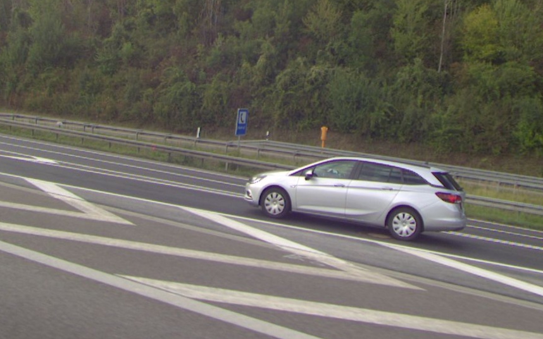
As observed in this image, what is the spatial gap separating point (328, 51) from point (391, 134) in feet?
31.7

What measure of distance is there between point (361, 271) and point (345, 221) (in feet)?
17.1

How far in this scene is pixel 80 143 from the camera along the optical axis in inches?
1305

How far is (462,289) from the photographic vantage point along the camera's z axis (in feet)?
27.8

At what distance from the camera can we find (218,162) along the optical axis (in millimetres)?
32100

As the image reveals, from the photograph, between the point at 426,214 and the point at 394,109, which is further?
the point at 394,109

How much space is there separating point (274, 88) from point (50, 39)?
76.4 feet

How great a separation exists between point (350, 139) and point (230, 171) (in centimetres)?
1805

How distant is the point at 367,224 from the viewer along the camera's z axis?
12.5 meters

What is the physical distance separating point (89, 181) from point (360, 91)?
31.3m

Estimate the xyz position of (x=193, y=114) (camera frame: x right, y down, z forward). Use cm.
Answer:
(-619, -420, 4868)

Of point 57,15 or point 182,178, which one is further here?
point 57,15

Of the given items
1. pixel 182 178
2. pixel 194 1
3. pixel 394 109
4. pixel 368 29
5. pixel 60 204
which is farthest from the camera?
pixel 194 1

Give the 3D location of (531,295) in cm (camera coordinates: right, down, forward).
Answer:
(349, 162, 868)

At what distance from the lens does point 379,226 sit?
489 inches

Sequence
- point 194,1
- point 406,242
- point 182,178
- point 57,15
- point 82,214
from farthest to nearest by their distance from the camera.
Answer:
point 57,15
point 194,1
point 182,178
point 406,242
point 82,214

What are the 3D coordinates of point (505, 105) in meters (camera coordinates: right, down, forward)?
(15.68, -4.17, 42.57)

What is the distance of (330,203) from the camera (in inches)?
499

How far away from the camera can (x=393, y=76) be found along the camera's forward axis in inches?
1842

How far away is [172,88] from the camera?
49.4 meters

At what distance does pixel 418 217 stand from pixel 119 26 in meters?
49.7

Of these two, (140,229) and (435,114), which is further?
(435,114)

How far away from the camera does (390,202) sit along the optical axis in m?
12.2
